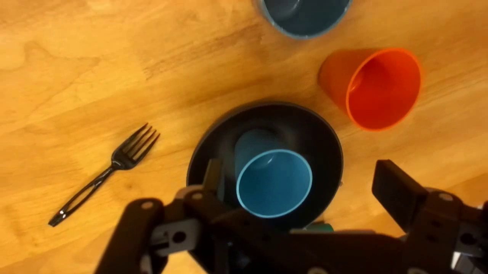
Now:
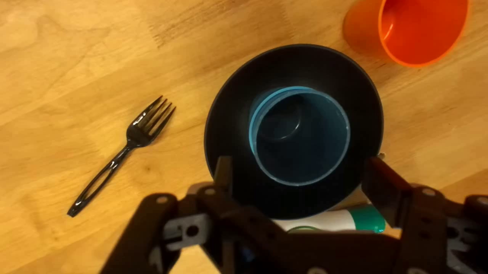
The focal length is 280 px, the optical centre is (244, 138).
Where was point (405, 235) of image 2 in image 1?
on the gripper
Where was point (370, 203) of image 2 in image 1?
[326, 221]
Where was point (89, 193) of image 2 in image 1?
[71, 206]
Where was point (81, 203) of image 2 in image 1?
[63, 214]
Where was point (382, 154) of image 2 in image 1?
[342, 182]
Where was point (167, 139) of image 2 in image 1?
[150, 162]
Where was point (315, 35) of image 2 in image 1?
[293, 79]
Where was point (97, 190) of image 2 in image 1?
[79, 203]
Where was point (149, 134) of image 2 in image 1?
[134, 158]
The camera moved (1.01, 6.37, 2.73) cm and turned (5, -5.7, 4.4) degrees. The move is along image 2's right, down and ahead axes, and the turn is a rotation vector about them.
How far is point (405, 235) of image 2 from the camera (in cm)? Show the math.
In image 1: it moves with the camera, so can't triangulate
Depth ≈ 8.5 cm
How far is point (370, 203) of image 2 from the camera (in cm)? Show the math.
In image 1: (326, 221)
Lens distortion: small
Without the rotation = (326, 221) rotated by (-5, 5.7, -4.4) degrees = (368, 244)
Shift in y = 244 - 203 = 41 px
Pixels from centre = 244 - 138 = 106 px
Depth = (focal length * move down - pixels from centre * move ahead) / shift = (280 * 6.37 - 106 * 2.73) / 41 = (1783.6 - 289.38) / 41 = 1494.22 / 41 = 36.4 cm
